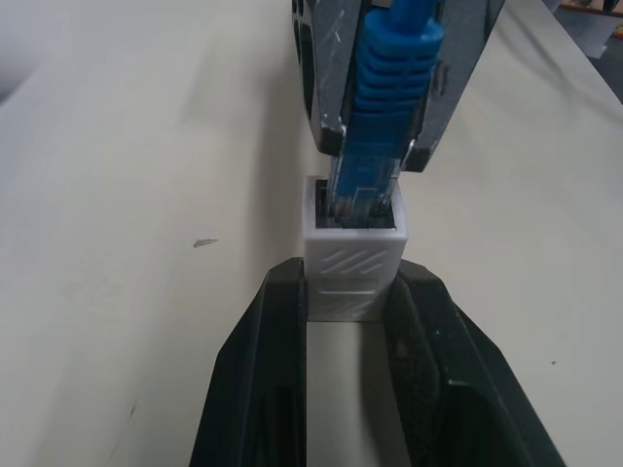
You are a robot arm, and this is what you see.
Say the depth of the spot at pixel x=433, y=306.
71 millimetres
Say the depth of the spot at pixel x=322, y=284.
84 millimetres
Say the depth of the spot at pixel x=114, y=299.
105 millimetres
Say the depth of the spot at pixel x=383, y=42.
54 millimetres
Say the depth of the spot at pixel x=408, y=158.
66 millimetres
